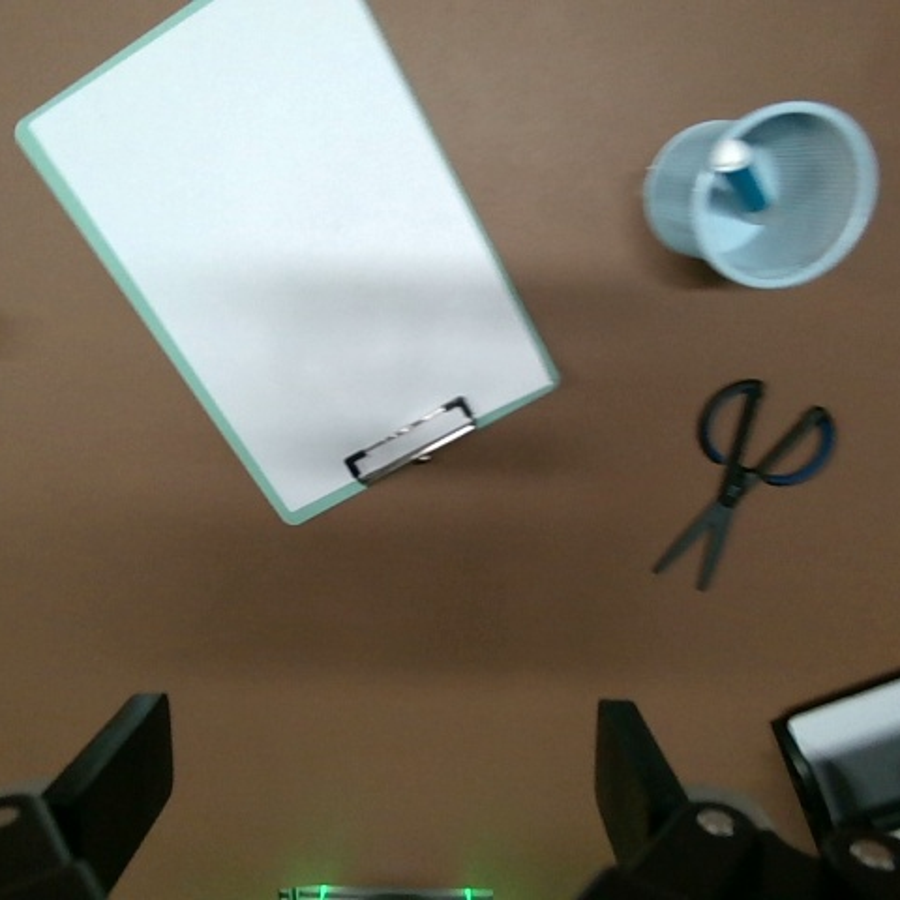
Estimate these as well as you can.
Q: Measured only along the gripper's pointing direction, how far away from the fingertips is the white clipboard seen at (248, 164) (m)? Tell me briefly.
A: Close to 0.308 m.
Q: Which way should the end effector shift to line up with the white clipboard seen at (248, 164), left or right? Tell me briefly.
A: The white clipboard seen at (248, 164)? left.
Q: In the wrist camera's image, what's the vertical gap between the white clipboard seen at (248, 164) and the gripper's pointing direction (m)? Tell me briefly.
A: Roughly 0.204 m up.
